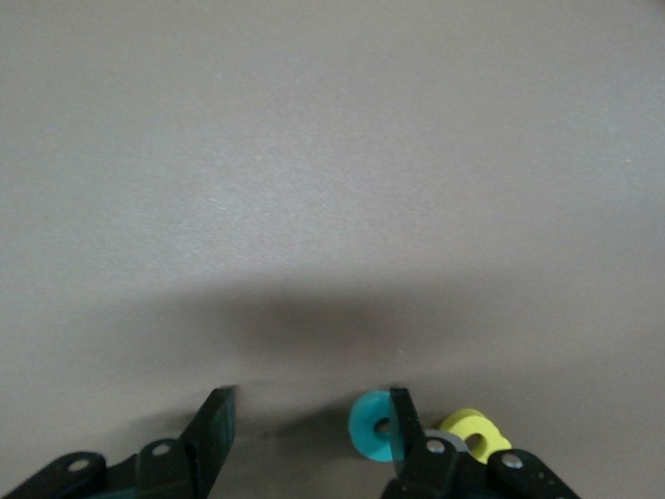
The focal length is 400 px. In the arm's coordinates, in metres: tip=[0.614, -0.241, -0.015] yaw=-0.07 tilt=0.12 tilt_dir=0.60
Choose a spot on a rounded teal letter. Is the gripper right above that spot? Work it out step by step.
Rounded teal letter: pixel (371, 425)
Going straight down, the gripper lands at: (310, 406)
Offset right in the image ≈ 0.023 m
Offset up in the image ≈ -0.004 m
Image right, in the arm's axes = (cos(yaw), sin(yaw)) = (cos(-0.07), sin(-0.07)) = (0.998, -0.070)
Image up, in the arm's axes = (-sin(yaw), cos(yaw)) = (0.070, 0.998)
Move = offset right · image right + offset up · image up = 0.023 · (0.998, -0.070) + (-0.004) · (0.070, 0.998) = (0.023, -0.006) m
New position = tip + move = (0.614, -0.241) + (0.023, -0.006) = (0.637, -0.247) m
Distance to move = √(0.023² + (-0.006)²) = 0.024 m
Lined up (within 0.02 m)? 0.024 ≥ 0.02, so no
